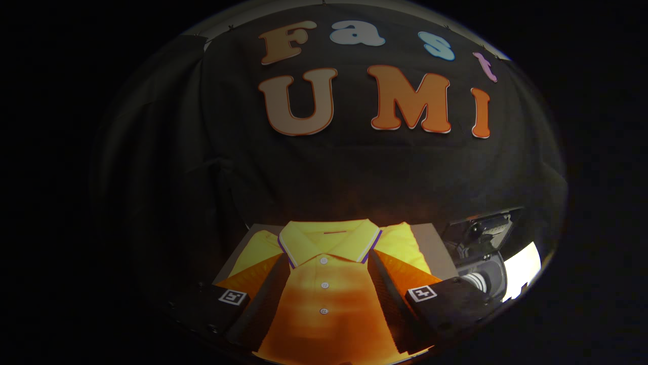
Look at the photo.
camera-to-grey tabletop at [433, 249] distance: 22.8 centimeters
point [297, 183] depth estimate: 71.6 centimeters
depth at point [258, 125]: 60.4 centimeters
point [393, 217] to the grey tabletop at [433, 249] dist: 55.7 centimeters
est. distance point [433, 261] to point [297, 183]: 62.2 centimeters
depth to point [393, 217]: 76.5 centimeters
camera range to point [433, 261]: 20.4 centimeters
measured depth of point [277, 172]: 69.6 centimeters
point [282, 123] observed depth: 59.5 centimeters
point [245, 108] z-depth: 56.7 centimeters
